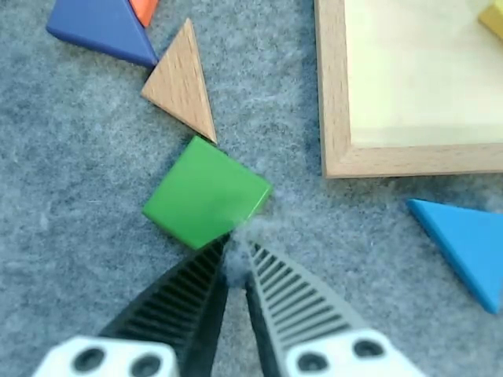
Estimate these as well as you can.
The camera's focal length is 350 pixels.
If this image loads line by line from the bottom up, which of the wooden triangle or the green square appears on screen first?
[a] the green square [b] the wooden triangle

[a]

Scanning the photo from top to bottom, do you reach the green square before the wooden triangle?
[a] no [b] yes

[a]

